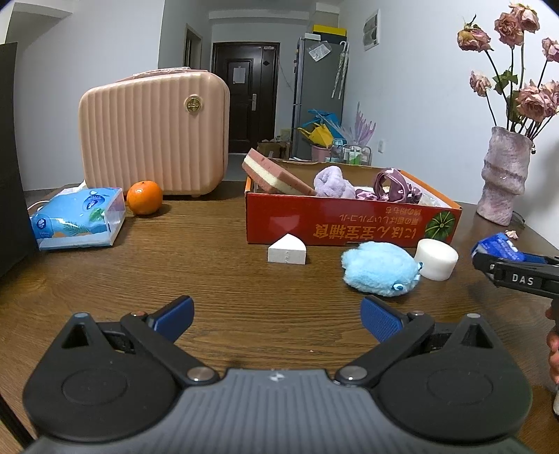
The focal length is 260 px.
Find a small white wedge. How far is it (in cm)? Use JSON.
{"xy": [287, 250], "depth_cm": 30.2}
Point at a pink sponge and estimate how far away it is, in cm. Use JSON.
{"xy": [276, 175], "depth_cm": 30.7}
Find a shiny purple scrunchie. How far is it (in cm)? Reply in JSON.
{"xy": [393, 183], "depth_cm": 32.0}
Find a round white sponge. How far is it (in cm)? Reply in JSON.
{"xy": [437, 259], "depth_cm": 27.9}
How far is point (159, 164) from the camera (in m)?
0.433
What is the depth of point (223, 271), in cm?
28.8
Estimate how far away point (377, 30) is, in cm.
154.2
